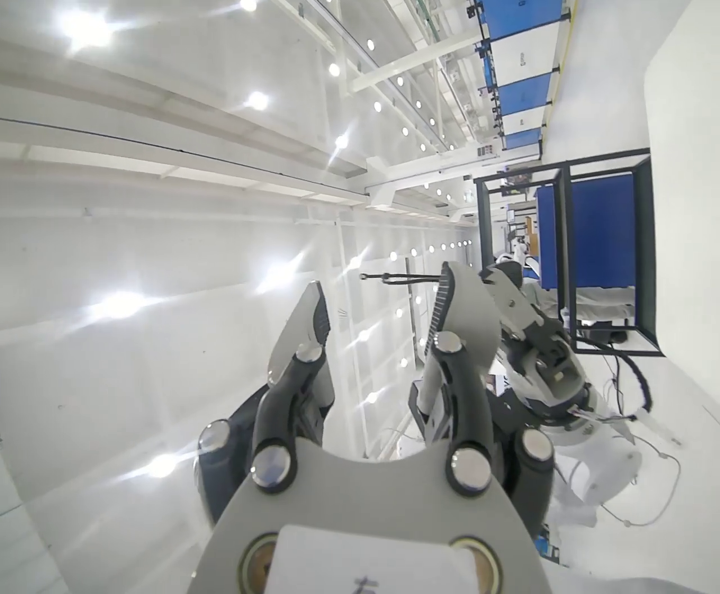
Distance between the spot at pixel x=559, y=303 and the spot at pixel x=595, y=429 please
Answer in m.
Answer:
1.5 m
Find the real distance, not the image one, between the spot at pixel x=549, y=35 and the spot at pixel x=102, y=365. Answer in m.
Answer:
7.1 m
how far is it the spot at pixel x=183, y=424 to the spot at pixel x=147, y=461
Answer in m.
Answer:
0.5 m
Am I right that the spot at pixel x=559, y=303 is closer to the camera than the spot at pixel x=229, y=333, or not?
Answer:
yes
For this image, determine the depth of the spot at pixel x=147, y=461. Answer in m.
Answer:
2.9 m
distance camera the spot at pixel x=102, y=365
Answer in m.
Answer:
2.7 m
